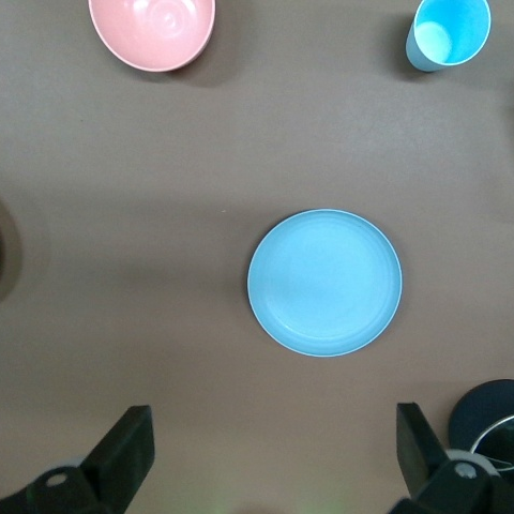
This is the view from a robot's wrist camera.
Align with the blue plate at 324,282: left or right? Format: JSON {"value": "right"}
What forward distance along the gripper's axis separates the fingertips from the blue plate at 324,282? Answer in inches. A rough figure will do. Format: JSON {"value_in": 15}
